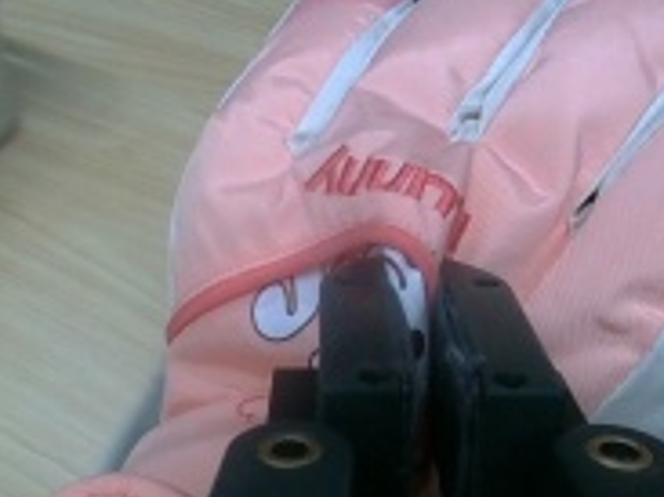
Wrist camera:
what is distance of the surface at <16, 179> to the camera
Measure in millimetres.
395 mm.

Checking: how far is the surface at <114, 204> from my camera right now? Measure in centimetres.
38.4 cm.

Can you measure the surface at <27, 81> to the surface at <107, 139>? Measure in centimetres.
7.3 cm.

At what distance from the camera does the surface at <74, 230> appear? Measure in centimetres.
37.1 cm.

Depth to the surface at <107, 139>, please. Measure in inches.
16.5 in.

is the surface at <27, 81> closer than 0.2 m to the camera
No.

